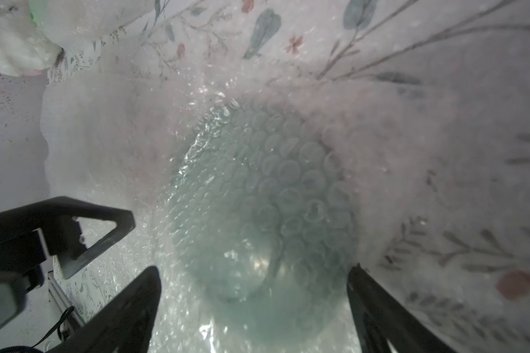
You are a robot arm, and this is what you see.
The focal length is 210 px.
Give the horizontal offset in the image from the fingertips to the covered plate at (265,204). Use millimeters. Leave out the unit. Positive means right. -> 7
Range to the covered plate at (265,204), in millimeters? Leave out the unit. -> 141
